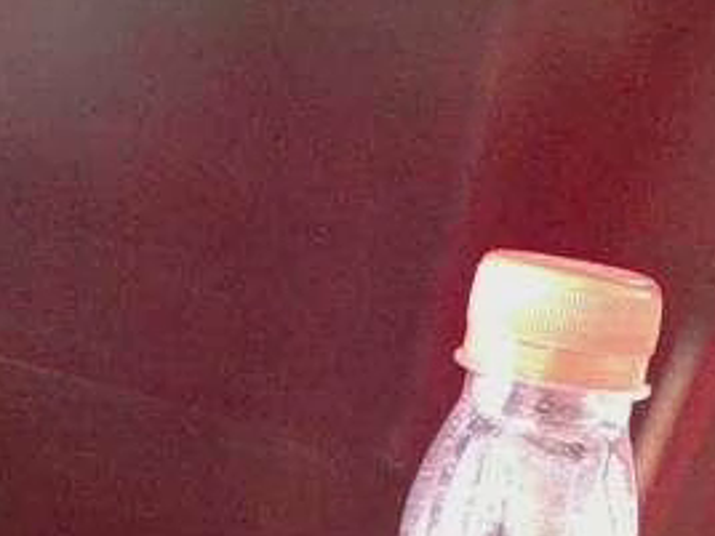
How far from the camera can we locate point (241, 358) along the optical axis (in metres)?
0.658

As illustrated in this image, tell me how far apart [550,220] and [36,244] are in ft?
1.005

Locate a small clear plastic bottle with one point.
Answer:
[524, 513]

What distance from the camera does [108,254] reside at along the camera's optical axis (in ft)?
2.108

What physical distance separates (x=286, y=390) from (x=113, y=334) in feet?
0.370

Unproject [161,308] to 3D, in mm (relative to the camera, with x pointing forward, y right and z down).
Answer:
(652, -118, 25)

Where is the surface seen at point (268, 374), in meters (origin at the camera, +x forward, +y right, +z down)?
(0.660, -0.055, 0.068)

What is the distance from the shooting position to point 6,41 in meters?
0.584

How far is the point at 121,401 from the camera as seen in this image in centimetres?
67.7

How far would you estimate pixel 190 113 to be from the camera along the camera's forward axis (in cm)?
59.1

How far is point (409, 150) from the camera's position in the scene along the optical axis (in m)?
0.579

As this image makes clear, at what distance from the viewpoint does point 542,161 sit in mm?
568

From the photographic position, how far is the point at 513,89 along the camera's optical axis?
0.550 meters
